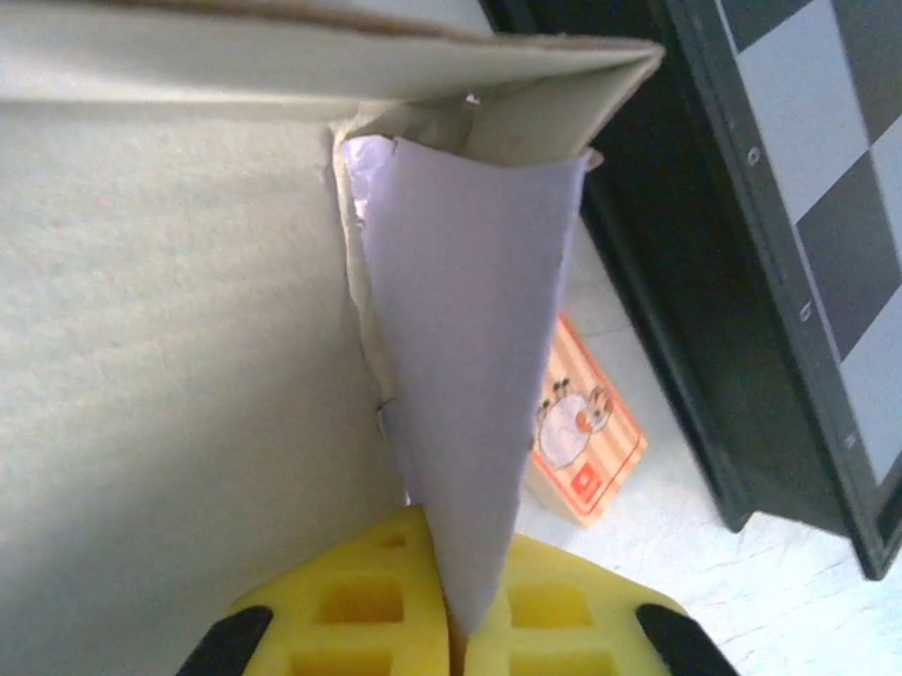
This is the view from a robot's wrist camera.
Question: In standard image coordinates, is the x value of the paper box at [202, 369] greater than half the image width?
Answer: No.

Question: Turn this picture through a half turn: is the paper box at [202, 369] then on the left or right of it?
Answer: Right.

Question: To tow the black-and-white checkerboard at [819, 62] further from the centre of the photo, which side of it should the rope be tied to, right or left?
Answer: Right.

